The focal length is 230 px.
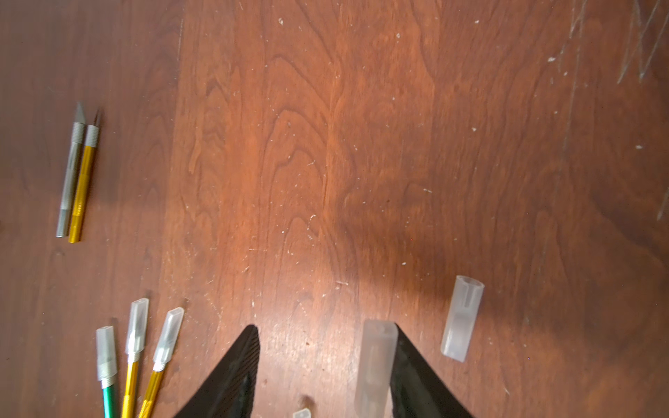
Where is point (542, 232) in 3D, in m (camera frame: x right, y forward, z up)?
(0.113, 0.120, -0.013)

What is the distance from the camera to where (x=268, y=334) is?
167 mm

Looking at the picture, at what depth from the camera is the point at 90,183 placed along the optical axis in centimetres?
23.9

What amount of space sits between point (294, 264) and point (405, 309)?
2.96 inches

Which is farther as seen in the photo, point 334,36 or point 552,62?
point 334,36

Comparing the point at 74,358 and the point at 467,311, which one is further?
the point at 74,358

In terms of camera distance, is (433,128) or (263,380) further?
(433,128)

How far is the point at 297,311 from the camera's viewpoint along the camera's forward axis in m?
0.161

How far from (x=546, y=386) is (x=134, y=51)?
38.7 cm

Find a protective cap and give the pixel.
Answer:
(376, 361)

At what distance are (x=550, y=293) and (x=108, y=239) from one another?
33.9 centimetres

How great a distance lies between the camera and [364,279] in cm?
14.7

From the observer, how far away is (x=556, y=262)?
0.118m

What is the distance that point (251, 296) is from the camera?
0.173m

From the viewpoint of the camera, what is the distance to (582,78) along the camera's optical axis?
0.389 feet

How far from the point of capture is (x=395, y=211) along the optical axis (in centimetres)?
14.4

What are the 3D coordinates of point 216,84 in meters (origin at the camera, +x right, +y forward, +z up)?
(-0.088, 0.194, 0.093)

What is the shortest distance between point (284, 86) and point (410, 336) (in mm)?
176
